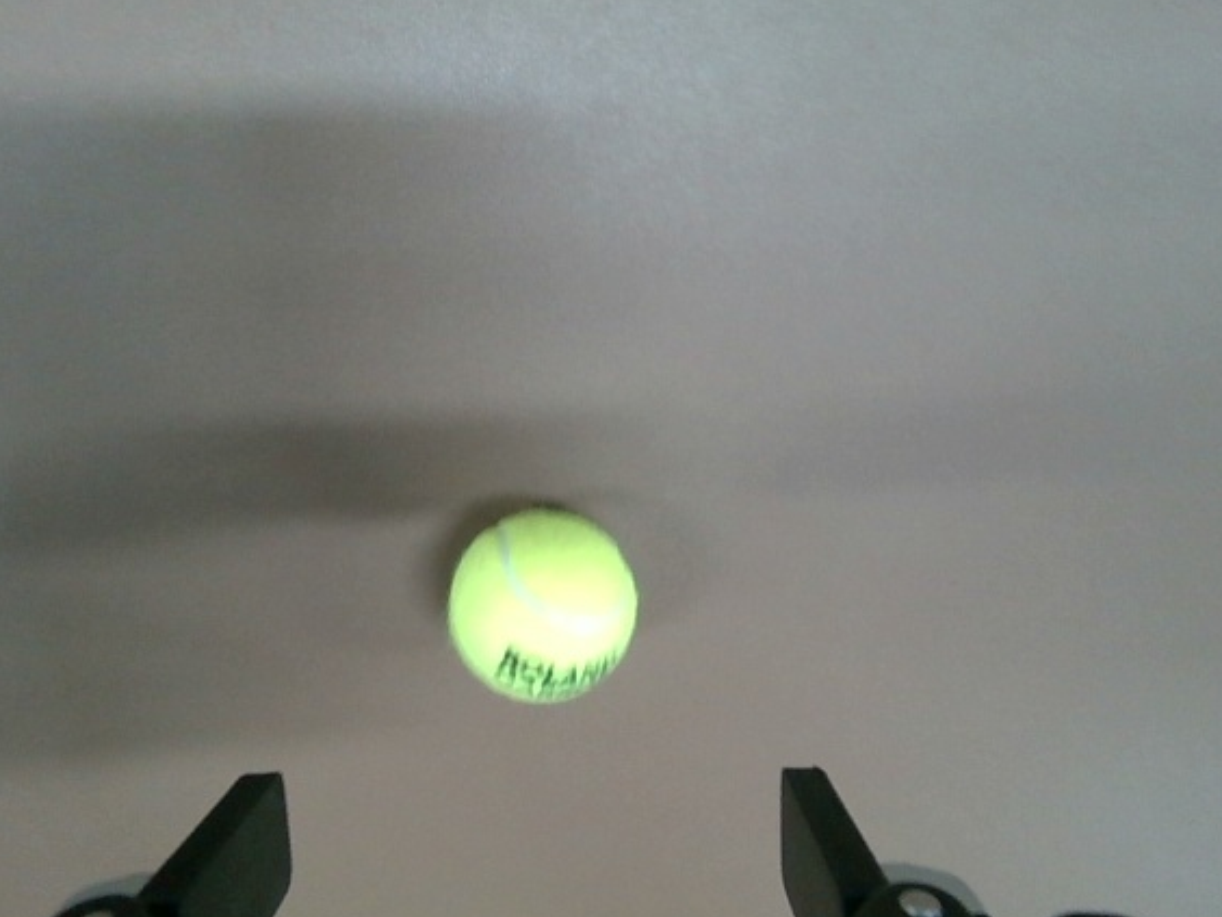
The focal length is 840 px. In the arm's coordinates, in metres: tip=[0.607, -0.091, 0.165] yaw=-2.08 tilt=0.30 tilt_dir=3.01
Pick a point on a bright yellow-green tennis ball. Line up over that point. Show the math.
Bright yellow-green tennis ball: pixel (544, 595)
Spot straight below the gripper: (505, 469)
Error right in the picture: about 0.010 m
Error up in the picture: about -0.024 m
Picture right, in the arm's axes = (cos(yaw), sin(yaw)) = (cos(-2.08), sin(-2.08)) = (-0.487, -0.873)
Picture up, in the arm's axes = (-sin(yaw), cos(yaw)) = (0.873, -0.487)
Move = error right * picture right + error up * picture up = 0.010 * (-0.487, -0.873) + (-0.024) * (0.873, -0.487) = (-0.026, 0.003) m
Goal = tip + move = (0.607, -0.091) + (-0.026, 0.003) = (0.581, -0.088) m
Length of the move = sqrt((-0.026)^2 + 0.003^2) = 0.026 m
Lined up before moving (within 0.02 m)? 0.026 >= 0.02, so no
